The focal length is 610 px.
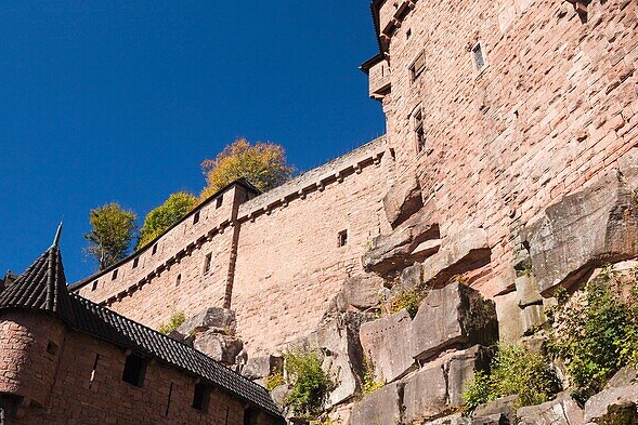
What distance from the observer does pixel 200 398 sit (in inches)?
616

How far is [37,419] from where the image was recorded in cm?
1213

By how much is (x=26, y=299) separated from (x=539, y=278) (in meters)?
10.1

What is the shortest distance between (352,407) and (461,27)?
10110 mm

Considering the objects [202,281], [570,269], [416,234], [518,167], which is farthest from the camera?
[202,281]

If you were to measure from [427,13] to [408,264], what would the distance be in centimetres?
816

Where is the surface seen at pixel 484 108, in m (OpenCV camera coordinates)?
(3.92, -2.45, 14.13)

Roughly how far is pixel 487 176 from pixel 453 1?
6293 mm

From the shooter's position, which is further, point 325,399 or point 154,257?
point 154,257

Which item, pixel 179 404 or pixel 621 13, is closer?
pixel 621 13

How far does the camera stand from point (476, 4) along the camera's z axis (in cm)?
1568

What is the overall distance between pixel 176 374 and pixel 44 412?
135 inches

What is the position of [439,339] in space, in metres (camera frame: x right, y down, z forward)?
(2.20, 2.29, 11.00)

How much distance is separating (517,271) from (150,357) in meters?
8.67

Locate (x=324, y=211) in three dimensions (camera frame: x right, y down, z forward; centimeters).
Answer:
(26, -6, 2386)

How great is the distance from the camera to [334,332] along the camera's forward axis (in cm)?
1477

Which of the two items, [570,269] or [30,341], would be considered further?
[30,341]

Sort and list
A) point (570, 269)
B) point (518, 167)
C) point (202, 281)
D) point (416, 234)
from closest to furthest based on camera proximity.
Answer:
1. point (570, 269)
2. point (518, 167)
3. point (416, 234)
4. point (202, 281)

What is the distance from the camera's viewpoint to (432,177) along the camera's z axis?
1536 cm

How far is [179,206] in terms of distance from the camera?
42.0 m

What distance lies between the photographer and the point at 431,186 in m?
15.3

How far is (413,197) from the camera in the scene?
15.7 m

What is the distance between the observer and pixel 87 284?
3589cm
